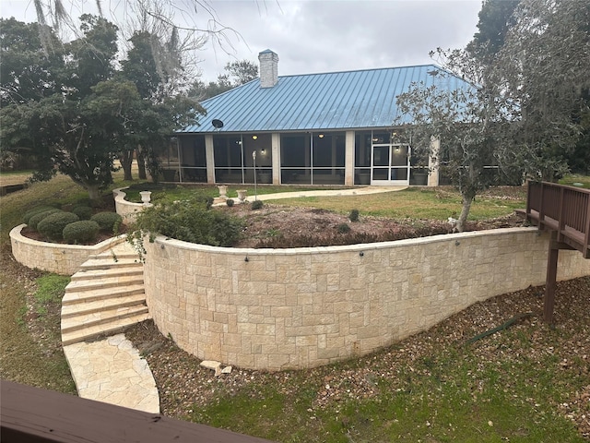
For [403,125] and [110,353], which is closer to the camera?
[110,353]

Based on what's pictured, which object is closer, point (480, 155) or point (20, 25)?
point (480, 155)

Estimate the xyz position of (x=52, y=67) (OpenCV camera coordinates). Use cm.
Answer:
(-854, -540, 1383)

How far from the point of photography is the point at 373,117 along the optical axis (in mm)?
18734

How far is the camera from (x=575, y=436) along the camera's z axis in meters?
5.22

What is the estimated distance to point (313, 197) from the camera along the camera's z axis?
15.4 metres

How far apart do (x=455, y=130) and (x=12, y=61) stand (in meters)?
14.1

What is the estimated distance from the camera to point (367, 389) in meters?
6.18

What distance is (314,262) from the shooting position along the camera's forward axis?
259 inches

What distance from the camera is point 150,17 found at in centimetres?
340

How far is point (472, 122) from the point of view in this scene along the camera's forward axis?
8.08 m

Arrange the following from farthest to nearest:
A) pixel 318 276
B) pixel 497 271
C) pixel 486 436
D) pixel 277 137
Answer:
pixel 277 137, pixel 497 271, pixel 318 276, pixel 486 436

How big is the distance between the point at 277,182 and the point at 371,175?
4.88 meters

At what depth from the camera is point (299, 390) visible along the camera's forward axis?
6293mm

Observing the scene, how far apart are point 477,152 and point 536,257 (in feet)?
8.42

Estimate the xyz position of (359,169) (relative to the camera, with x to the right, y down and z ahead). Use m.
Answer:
(3.21, -2.61, 19.67)

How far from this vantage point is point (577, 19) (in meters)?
8.18

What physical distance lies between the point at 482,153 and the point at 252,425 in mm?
6736

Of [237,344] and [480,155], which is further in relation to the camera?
[480,155]

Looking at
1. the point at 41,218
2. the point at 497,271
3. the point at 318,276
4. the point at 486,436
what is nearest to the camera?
the point at 486,436

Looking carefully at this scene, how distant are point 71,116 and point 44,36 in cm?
1191

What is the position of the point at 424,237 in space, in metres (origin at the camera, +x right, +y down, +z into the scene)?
(2.45, 0.31, 7.45)

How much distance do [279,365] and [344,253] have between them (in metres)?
2.23
